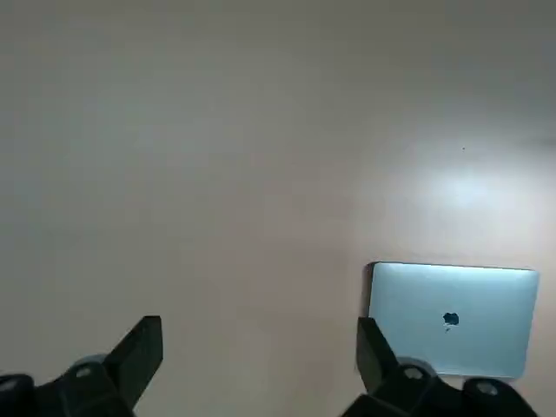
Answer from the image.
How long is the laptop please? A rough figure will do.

30 cm

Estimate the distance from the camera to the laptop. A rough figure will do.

61 cm

